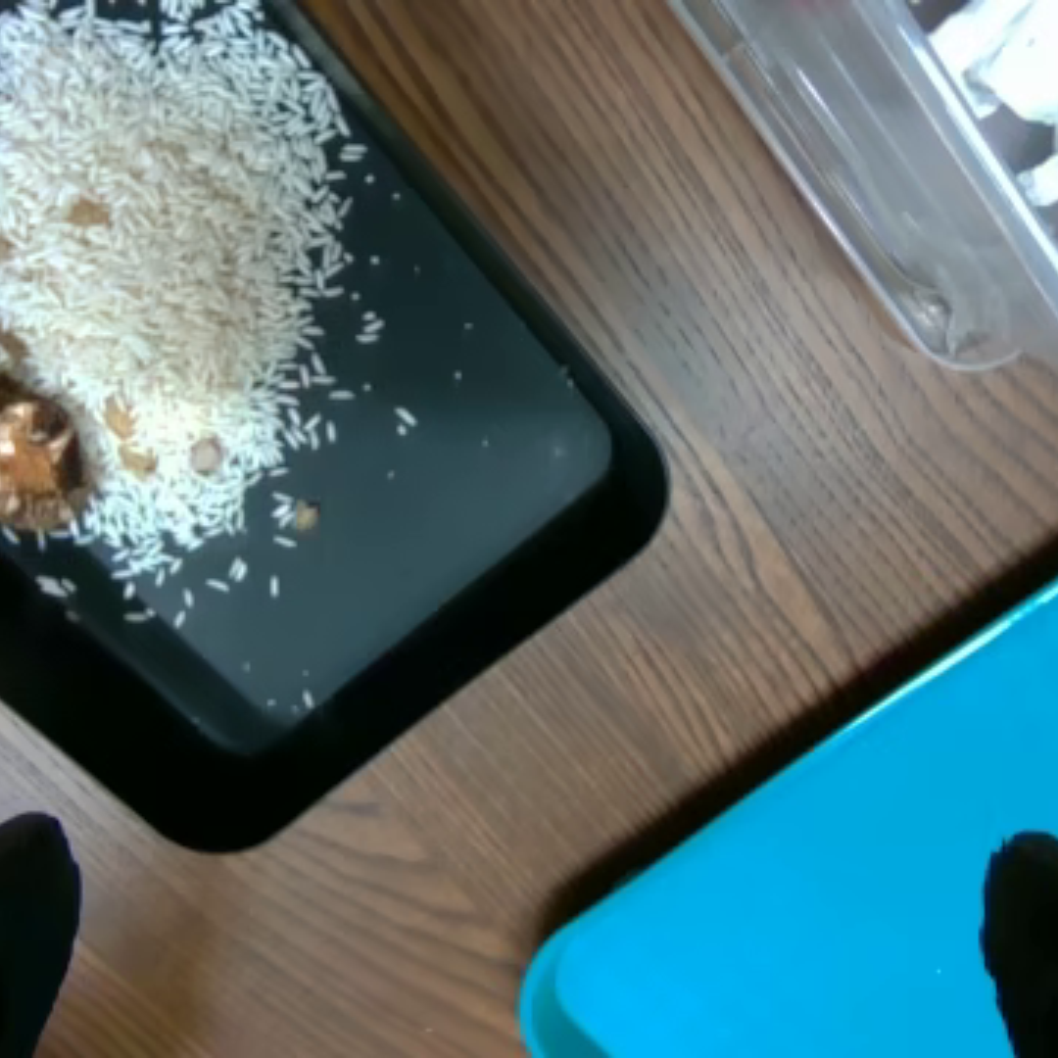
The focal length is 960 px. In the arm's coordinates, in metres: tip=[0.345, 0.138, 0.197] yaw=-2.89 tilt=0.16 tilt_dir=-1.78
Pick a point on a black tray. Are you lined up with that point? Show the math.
Black tray: at (489, 512)
Spot straight below the gripper: (487, 436)
Gap right in the image ≈ 0.001 m
Gap up in the image ≈ -0.024 m
Image right, in the arm's axes = (cos(yaw), sin(yaw)) = (cos(-2.89), sin(-2.89)) = (-0.969, -0.249)
Image up, in the arm's axes = (-sin(yaw), cos(yaw)) = (0.249, -0.969)
Move = gap right · image right + gap up · image up = 0.001 · (-0.969, -0.249) + (-0.024) · (0.249, -0.969) = (-0.007, 0.023) m
New position = tip + move = (0.345, 0.138) + (-0.007, 0.023) = (0.338, 0.161) m
Length of the move = √((-0.007)² + 0.023²) = 0.024 m
Lined up (within 0.02 m)? 0.024 ≥ 0.02, so no
